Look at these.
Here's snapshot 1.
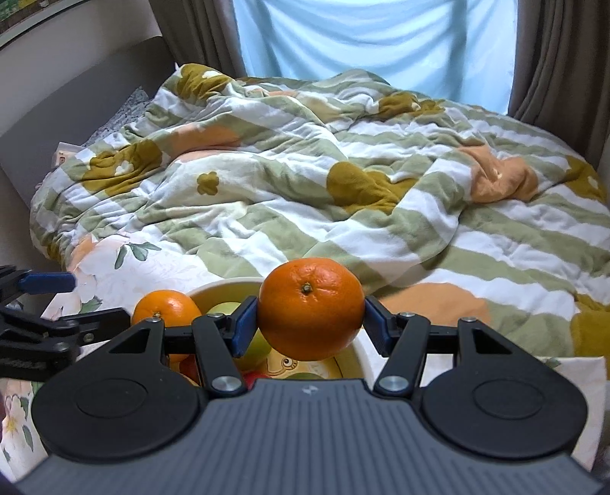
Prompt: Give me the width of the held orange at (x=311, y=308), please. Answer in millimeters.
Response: 47mm.

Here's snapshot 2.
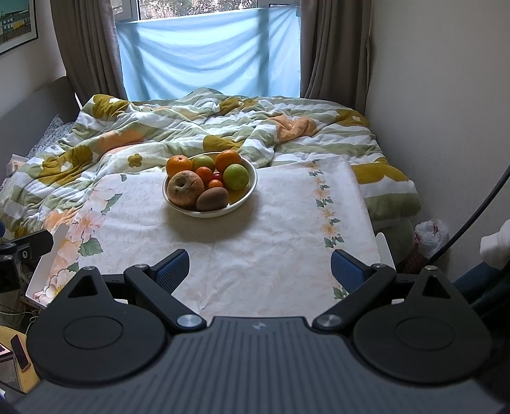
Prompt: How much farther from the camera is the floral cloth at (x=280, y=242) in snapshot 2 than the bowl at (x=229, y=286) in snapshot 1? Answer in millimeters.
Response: 173mm.

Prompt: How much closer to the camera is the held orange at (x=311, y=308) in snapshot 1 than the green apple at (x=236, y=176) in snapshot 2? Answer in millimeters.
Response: 356mm.

